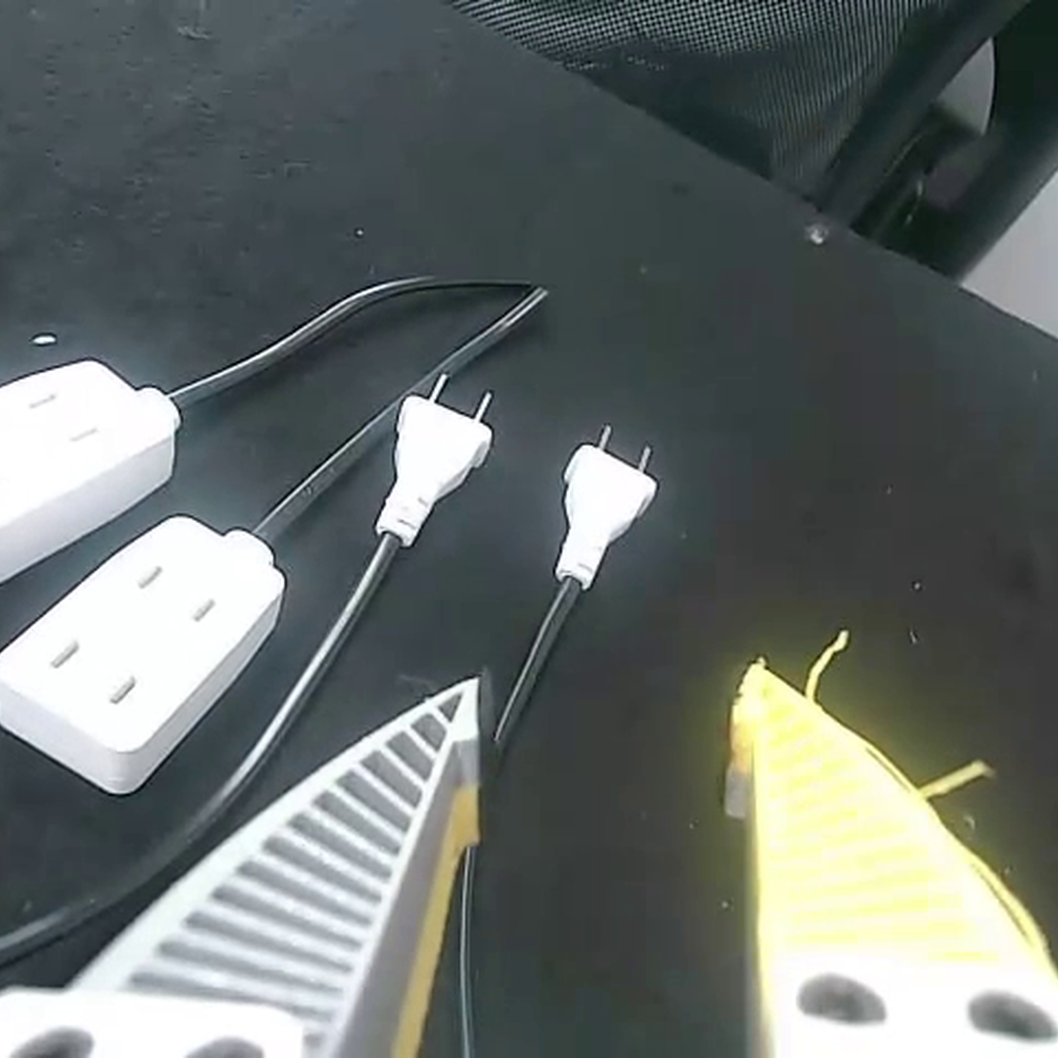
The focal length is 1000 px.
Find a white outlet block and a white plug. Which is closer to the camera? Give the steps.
White outlet block: at (122, 666), depth ≈ 17.6 cm
White plug: at (607, 490), depth ≈ 25.9 cm
Comparison: 17.6 < 25.9
Closer to the camera: white outlet block
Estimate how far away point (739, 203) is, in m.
0.386
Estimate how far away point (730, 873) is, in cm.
22.1
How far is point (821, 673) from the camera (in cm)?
26.3
